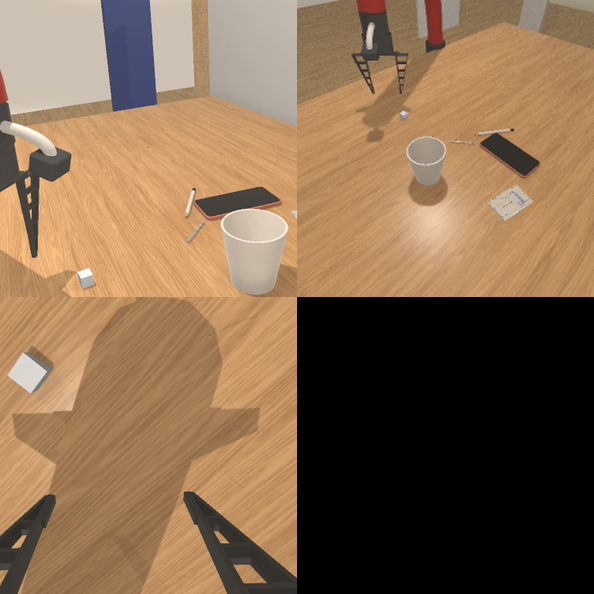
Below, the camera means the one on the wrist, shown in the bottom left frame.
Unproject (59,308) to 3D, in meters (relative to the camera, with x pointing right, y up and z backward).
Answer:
(-0.056, 0.085, -0.170)

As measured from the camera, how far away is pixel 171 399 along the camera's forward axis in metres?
0.197

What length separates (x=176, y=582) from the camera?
0.811 ft

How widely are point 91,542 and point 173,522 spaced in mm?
66

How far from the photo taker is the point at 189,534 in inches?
9.20

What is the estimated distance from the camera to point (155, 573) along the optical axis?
9.53 inches

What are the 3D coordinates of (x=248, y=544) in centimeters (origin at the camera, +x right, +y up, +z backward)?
(4.2, -4.2, -12.8)

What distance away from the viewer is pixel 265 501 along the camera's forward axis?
23.1cm

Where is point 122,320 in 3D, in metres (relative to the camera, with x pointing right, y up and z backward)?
(-0.017, 0.079, -0.177)

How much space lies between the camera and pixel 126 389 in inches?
7.54

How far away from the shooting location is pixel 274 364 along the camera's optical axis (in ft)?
0.651

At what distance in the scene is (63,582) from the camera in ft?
0.773

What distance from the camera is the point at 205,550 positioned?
240 millimetres
